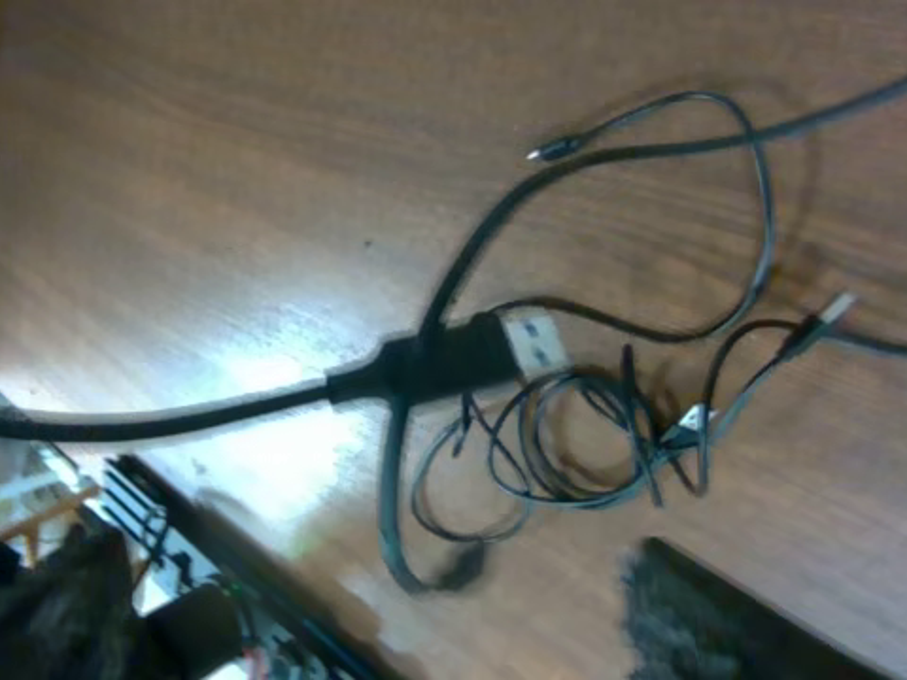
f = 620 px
Please tell me the depth of the small plug located at (x=819, y=322) as seen from the camera. (Unit: cm) Answer in JSON. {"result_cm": 25}
How far left or right of the fingertips is the small plug located at (x=819, y=322), in cm? Answer in JSON. Use signs: + is left. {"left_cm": -18}
